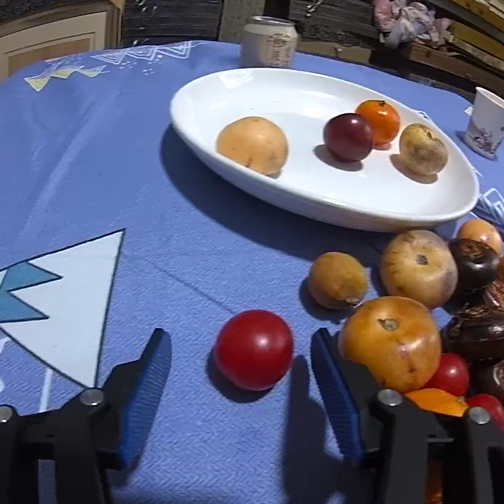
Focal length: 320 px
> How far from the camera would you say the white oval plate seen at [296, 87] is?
approx. 30.5 cm
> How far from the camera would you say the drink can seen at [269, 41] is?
approx. 28.8 cm
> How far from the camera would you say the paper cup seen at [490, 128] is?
approx. 29.6 cm
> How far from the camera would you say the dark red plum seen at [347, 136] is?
approx. 20.6 cm
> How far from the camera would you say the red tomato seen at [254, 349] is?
approx. 10.9 cm
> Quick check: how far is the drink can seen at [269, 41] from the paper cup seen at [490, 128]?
approx. 30.6 cm
